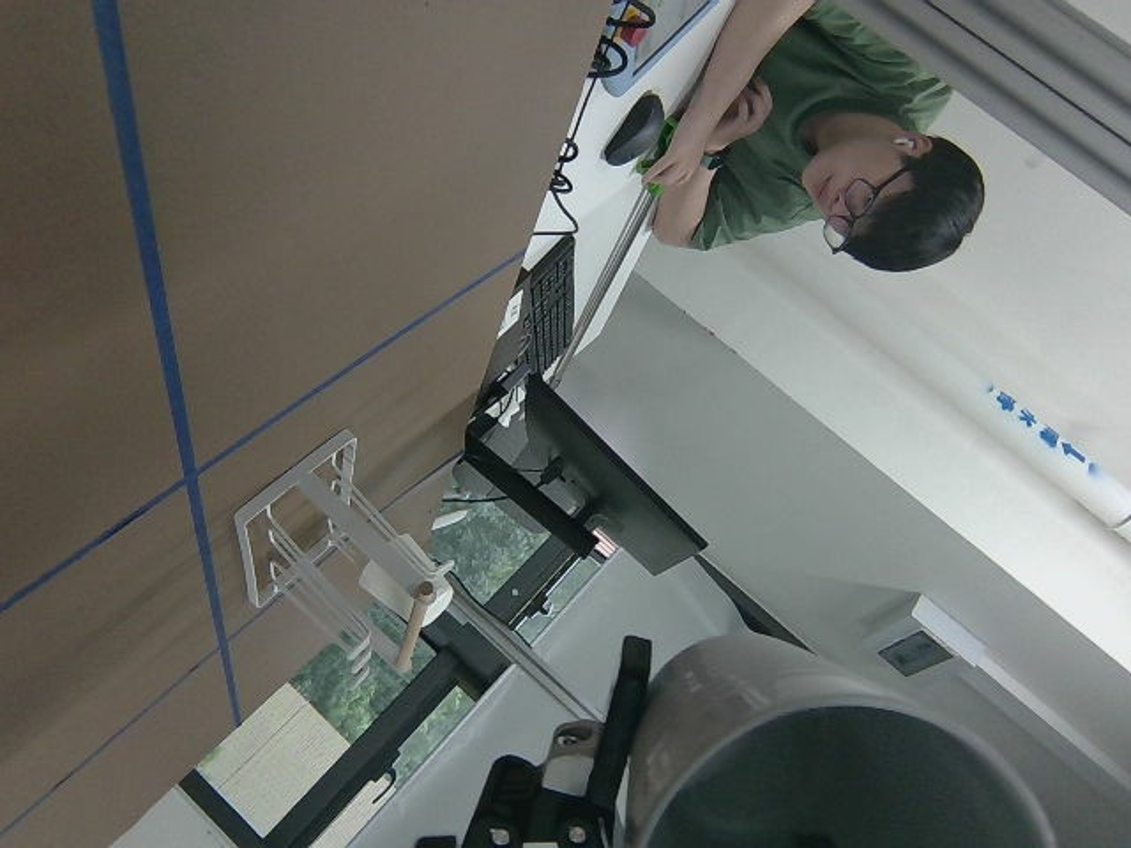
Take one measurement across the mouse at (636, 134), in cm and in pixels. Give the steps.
Physical span ~ 10.0 cm
Endpoints: (616, 165), (660, 101)
Span in pixels = sqrt((660 - 616)**2 + (165 - 101)**2) = 78 px
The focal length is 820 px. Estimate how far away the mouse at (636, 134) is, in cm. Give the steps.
Depth = focal length * physical span / span in pixels = 820 * 10.0 / 78 = 105.1 cm
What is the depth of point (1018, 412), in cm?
239.5
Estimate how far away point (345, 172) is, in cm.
50.5
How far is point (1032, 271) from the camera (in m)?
2.442
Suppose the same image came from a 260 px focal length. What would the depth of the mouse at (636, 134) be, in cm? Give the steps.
Depth = focal length * physical span / span in pixels = 260 * 10.0 / 78 = 33.3 cm
